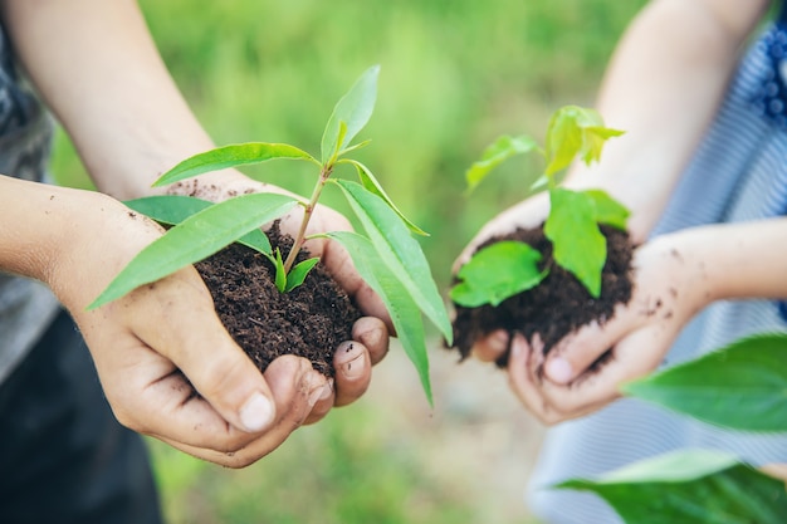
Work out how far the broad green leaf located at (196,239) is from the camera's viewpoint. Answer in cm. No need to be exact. About 50 cm
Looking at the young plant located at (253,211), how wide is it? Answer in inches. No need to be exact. About 5 in
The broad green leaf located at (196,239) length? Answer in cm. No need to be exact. About 10 cm
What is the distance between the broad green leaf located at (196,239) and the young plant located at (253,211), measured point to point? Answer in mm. About 33 mm
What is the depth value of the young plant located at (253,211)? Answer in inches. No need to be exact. About 21 in
